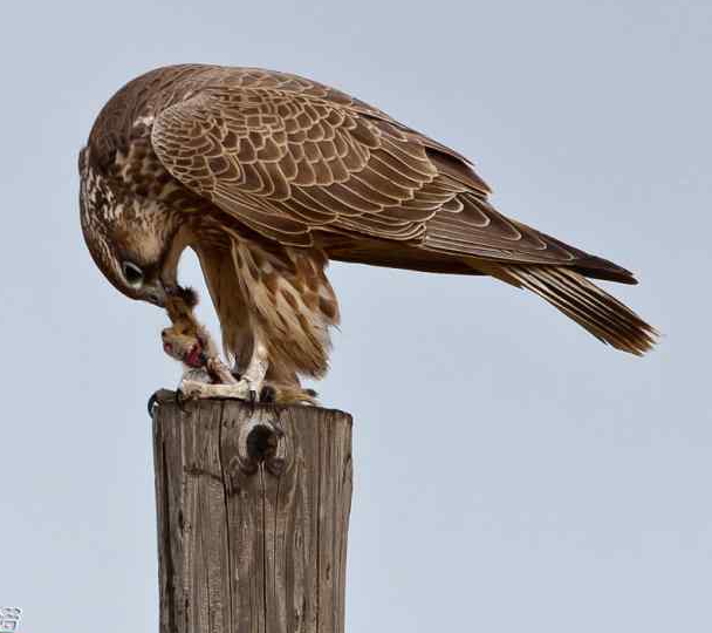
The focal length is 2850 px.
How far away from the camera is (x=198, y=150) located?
12.5 meters

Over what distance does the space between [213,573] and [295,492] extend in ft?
1.37

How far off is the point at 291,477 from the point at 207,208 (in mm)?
3969

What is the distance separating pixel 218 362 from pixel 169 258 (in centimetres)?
81

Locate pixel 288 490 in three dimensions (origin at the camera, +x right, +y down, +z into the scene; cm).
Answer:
(-21, 54, 891)

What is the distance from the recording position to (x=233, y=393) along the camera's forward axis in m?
11.6

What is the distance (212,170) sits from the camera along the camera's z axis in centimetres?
1246

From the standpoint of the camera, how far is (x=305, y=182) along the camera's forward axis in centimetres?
1289

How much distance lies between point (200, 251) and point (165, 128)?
126 centimetres

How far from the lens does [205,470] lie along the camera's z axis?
29.3 feet

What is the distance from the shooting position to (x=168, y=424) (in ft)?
30.1

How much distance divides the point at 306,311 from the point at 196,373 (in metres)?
0.77

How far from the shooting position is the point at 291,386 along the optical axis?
41.5ft

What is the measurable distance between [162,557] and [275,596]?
445mm

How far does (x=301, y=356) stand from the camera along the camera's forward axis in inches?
502

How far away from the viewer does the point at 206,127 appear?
12.6 metres

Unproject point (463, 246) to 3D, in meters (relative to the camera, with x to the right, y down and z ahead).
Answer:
(0.49, -0.32, 12.97)

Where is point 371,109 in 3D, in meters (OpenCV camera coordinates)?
(0.08, -1.03, 14.23)
